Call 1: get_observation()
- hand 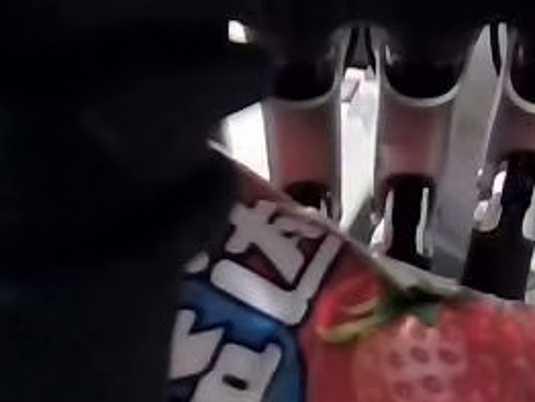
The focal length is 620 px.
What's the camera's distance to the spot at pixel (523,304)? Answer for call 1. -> 9.2 centimetres.
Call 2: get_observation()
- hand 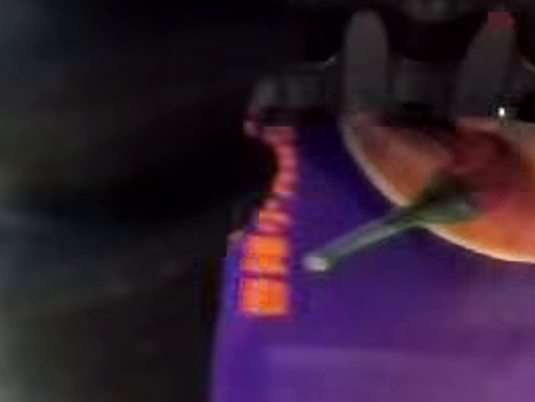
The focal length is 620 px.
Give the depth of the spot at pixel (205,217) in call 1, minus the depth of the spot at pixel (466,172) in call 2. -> -2.6 centimetres.
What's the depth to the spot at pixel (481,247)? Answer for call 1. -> 14.0 centimetres.
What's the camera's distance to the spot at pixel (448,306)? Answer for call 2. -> 8.0 centimetres.
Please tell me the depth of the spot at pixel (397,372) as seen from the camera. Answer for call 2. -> 8.0 centimetres.
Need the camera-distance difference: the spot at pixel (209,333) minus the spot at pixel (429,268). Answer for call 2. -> -2.1 centimetres.
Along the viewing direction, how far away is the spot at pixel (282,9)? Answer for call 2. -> 5.5 centimetres.
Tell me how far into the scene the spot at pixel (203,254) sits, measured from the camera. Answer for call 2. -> 5.5 centimetres.
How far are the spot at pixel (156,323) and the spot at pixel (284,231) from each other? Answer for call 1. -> 3.5 centimetres.
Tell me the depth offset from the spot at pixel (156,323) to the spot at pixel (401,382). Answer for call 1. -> 2.1 centimetres.
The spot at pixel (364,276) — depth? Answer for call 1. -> 9.2 centimetres.
